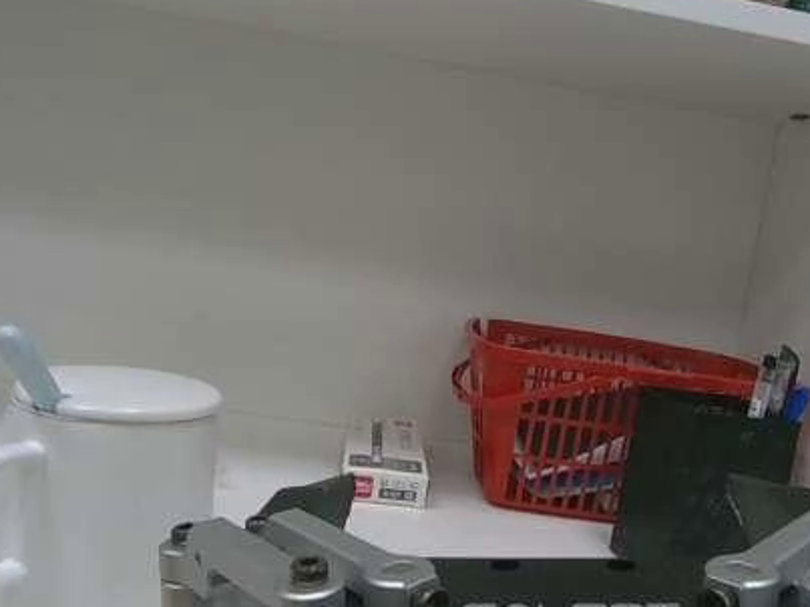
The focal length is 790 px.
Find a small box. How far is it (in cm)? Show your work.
Position in the image: (386, 465)
Endpoints: (342, 463), (427, 463)
Apparent size = 427 - 342 = 85 px
Physical size ~ 6.0 cm
Depth = focal length * physical size / apparent size = 790 * 6.0 / 85 = 55.8 cm
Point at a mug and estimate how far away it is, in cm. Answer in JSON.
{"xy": [57, 515], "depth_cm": 30.5}
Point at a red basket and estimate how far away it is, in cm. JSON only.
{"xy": [551, 392], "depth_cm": 52.0}
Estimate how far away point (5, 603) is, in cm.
30.9
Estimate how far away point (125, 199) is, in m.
0.66
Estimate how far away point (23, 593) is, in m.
0.31
